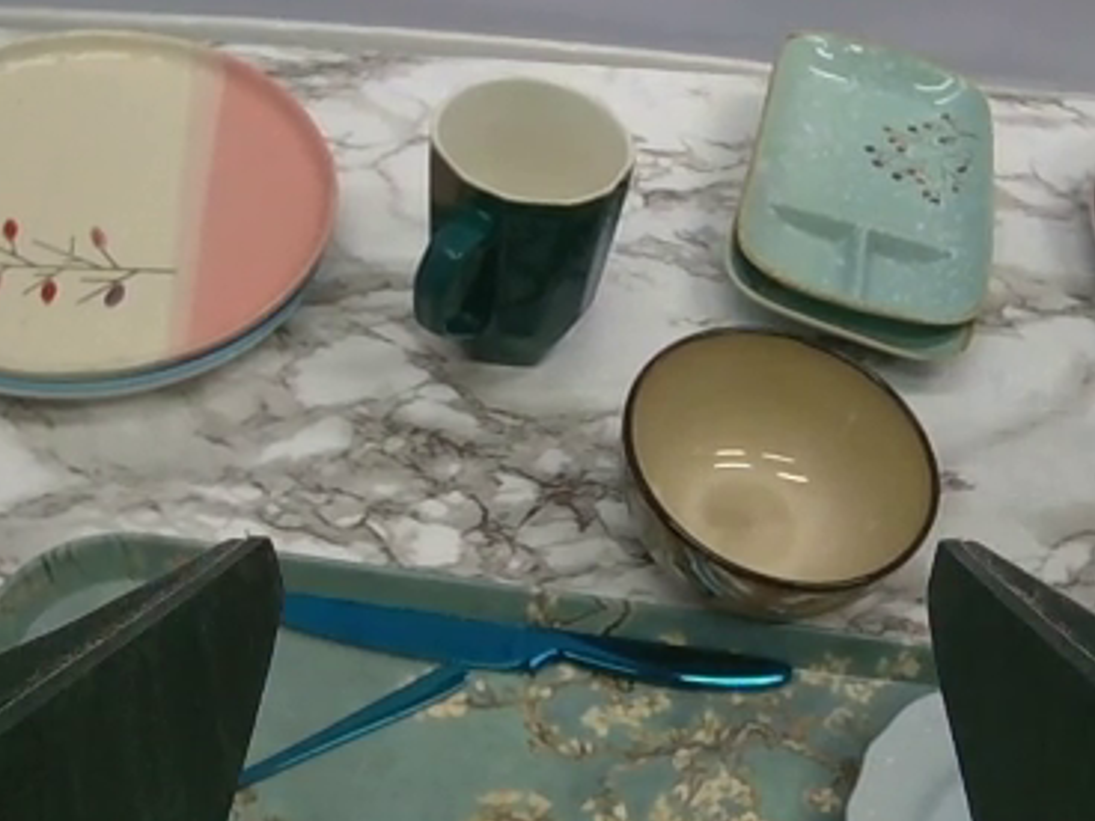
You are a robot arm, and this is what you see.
Give me the width of the dark green mug near (534, 162), please. Roughly is fine. Tell me briefly.
Around 8 cm across.
How long is the dark green mug near (534, 162) in reality? Roughly is fine. Tell me briefly.
Approximately 13 cm.
Please estimate how far the blue knife near (459, 644) lies from the dark green mug near (534, 162). Roughly is fine. Tell me briefly.
approx 19 cm
Which of these is closer to the viewer: the cream-and-pink plate near (90, 200) or the blue knife near (459, 644)? Answer in a sentence.
It looks like the blue knife is nearer.
